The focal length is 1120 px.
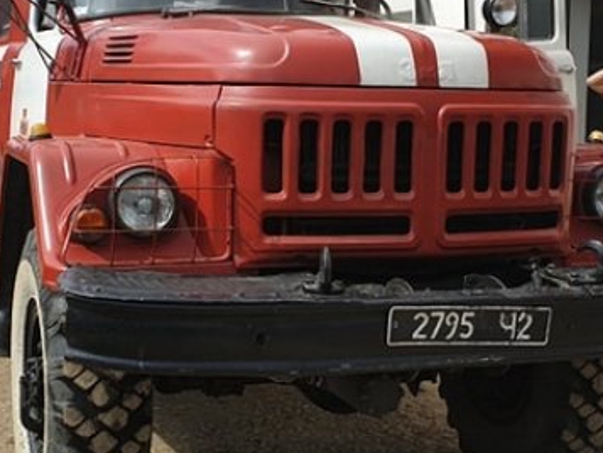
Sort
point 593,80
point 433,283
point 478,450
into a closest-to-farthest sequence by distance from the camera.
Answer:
1. point 433,283
2. point 478,450
3. point 593,80

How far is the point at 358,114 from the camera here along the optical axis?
3480 millimetres

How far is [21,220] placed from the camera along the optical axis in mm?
4336

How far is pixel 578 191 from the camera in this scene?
418cm

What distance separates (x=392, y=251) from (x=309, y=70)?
2.08 ft

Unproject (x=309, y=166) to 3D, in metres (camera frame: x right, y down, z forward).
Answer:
(0.03, -0.19, 3.50)

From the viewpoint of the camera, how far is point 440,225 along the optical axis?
11.9 feet

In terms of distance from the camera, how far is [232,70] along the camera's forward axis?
3555 mm

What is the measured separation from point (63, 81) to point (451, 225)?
5.53 feet

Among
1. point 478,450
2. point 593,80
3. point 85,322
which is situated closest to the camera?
point 85,322

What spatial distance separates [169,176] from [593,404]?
6.26 ft

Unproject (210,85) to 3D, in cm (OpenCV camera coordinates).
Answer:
(-29, -45, 360)

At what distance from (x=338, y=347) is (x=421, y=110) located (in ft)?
2.81

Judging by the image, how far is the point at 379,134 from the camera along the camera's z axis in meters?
3.54

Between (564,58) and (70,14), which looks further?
(564,58)

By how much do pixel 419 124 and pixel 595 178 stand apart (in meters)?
0.95

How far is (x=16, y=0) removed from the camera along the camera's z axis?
5.39m

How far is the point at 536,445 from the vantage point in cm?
435

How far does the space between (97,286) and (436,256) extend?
1.15 metres

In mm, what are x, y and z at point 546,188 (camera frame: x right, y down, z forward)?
(836, -130, 3798)

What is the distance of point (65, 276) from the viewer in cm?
323

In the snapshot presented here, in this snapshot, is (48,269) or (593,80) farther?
(593,80)

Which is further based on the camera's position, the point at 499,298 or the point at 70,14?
the point at 70,14
